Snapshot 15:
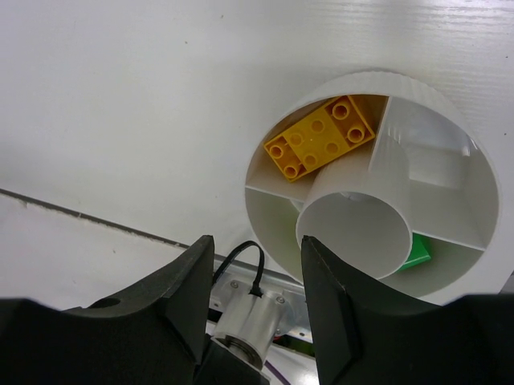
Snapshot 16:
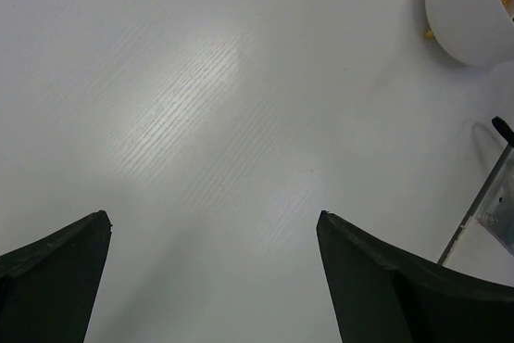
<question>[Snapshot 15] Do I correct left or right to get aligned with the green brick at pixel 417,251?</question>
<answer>right</answer>
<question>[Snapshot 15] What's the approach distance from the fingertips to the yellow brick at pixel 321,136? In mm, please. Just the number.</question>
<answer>72</answer>
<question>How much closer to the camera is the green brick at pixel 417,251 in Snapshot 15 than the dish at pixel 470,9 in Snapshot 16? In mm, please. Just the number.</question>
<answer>145</answer>
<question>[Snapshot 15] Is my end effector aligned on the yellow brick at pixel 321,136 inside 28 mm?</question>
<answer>Nope.</answer>
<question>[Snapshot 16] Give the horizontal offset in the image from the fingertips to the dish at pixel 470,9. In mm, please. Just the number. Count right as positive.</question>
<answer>+253</answer>
